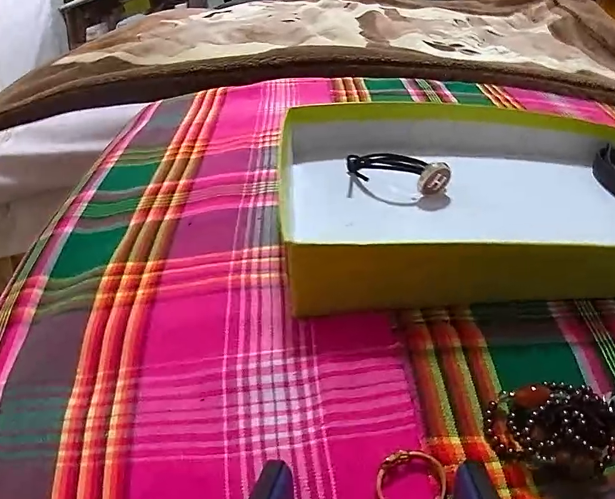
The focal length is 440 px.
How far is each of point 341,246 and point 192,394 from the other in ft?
0.23

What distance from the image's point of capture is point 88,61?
0.69 meters

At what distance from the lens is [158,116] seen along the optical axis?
14.52 inches

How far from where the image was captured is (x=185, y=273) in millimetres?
193

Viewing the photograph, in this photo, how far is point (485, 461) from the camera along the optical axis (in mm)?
114

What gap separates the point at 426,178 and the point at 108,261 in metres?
0.16

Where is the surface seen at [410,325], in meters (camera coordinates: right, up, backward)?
(0.038, -0.028, -0.160)

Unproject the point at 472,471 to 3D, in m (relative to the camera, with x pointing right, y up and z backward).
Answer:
(0.041, -0.055, -0.094)

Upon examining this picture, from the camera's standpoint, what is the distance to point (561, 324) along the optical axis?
15.7cm

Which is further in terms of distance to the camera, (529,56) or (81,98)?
(529,56)

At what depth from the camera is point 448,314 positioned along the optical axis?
16.3cm

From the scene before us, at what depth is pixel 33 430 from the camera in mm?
131

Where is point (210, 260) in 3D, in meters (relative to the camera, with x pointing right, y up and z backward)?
(-0.044, -0.004, -0.199)

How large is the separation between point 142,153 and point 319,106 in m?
0.13

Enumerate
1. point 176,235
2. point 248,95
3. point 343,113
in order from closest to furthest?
point 176,235 < point 343,113 < point 248,95

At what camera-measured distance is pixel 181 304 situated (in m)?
0.18

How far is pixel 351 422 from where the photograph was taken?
5.08 inches

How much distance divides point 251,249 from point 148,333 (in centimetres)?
6.2

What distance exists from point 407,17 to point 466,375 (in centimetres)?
137.5

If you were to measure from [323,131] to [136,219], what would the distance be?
0.400ft

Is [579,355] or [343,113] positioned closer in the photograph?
[579,355]

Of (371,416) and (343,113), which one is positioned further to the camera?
(343,113)

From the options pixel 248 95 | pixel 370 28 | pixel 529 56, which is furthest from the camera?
pixel 370 28
